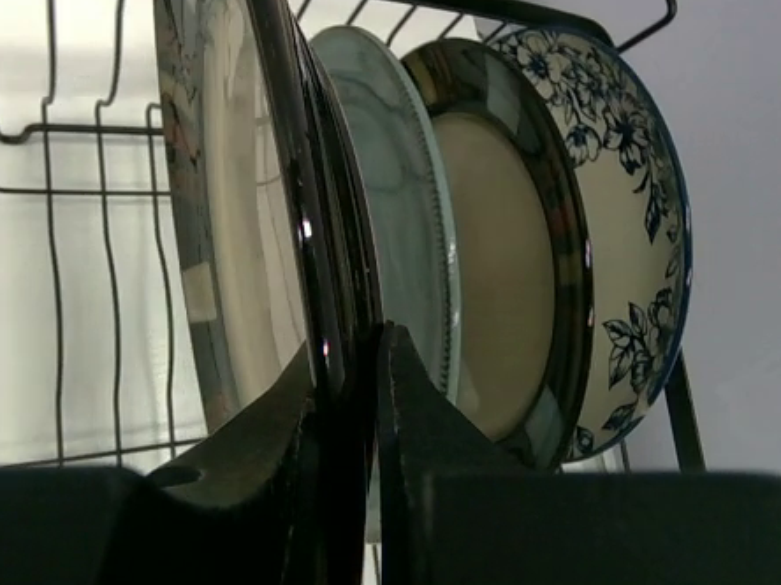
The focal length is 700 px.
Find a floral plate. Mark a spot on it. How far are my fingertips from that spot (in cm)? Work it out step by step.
Where the fingertips would meet: at (362, 339), depth ~ 14.9 cm
Floral plate: at (613, 125), depth ~ 32.0 cm
Forward = object depth - fingertip depth = 32.0 - 14.9 = 17.1 cm
Right of the fingertips ~ 11.0 cm
Down from the fingertips ~ -7.6 cm
Distance = sqrt(forward**2 + right**2 + down**2) = sqrt(17.1**2 + 11.0**2 + (-7.6)**2) = 21.7 cm
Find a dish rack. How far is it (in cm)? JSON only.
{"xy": [2, 157], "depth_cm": 36.7}
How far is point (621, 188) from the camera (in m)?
0.317
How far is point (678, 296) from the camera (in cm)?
27.7
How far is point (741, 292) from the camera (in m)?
0.438
